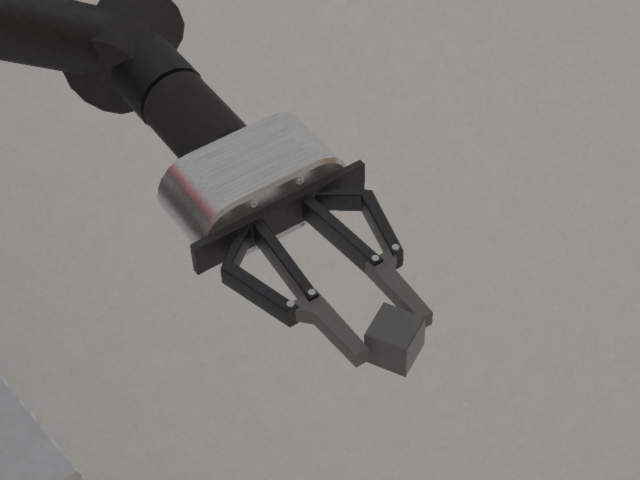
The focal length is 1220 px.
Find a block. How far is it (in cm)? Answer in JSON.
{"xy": [395, 339], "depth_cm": 68.5}
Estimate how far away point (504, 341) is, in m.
1.746
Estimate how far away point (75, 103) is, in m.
2.123
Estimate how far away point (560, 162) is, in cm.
199.2
